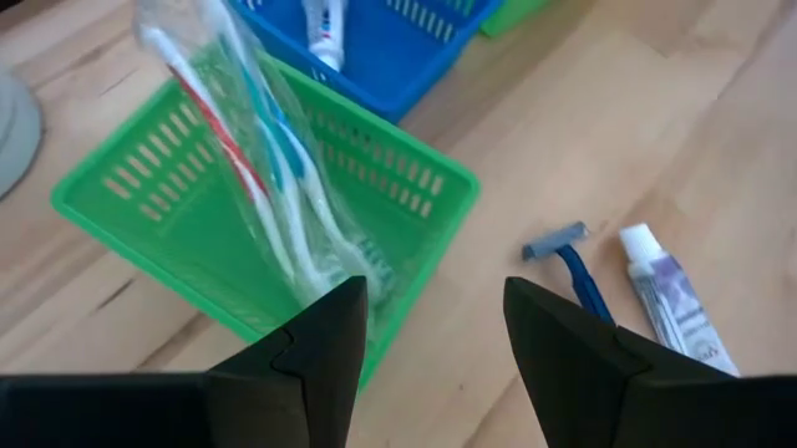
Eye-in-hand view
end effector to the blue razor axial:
10.6cm.
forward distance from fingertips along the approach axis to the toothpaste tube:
9.7cm.
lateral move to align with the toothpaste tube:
Right: 13.4cm.
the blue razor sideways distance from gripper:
Right: 8.0cm.
